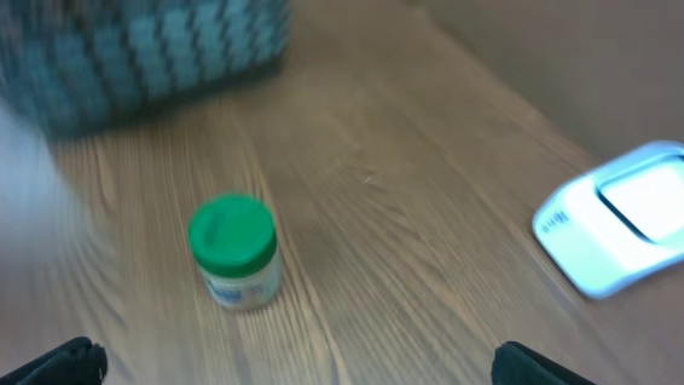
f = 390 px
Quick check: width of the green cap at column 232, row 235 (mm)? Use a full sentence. The real width of the green cap at column 232, row 235 is roughly 64 mm.
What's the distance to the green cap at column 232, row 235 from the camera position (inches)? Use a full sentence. The z-distance from the camera to the green cap at column 232, row 235 is 11.5 in.
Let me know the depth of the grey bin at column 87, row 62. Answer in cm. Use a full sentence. The grey bin at column 87, row 62 is at a depth of 40.9 cm.
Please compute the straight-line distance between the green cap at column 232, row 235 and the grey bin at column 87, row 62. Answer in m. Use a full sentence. Taking depth into account, the green cap at column 232, row 235 and the grey bin at column 87, row 62 are 0.274 m apart.
